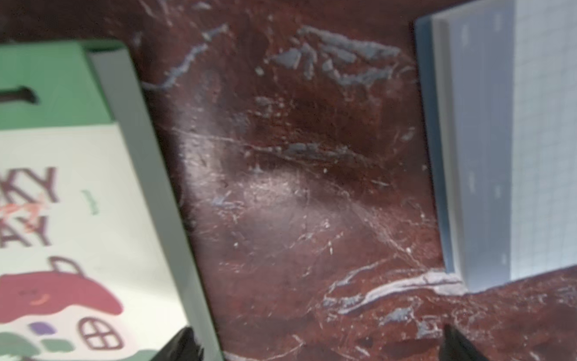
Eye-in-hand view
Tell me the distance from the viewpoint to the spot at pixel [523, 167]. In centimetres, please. 8.3 centimetres
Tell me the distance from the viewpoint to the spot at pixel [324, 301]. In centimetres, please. 13.1 centimetres
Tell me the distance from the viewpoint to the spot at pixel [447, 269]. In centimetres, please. 11.5 centimetres
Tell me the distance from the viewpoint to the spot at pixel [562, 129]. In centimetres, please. 7.6 centimetres
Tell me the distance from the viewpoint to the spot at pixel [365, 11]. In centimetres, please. 7.8 centimetres
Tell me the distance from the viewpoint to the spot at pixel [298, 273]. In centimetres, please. 12.4 centimetres
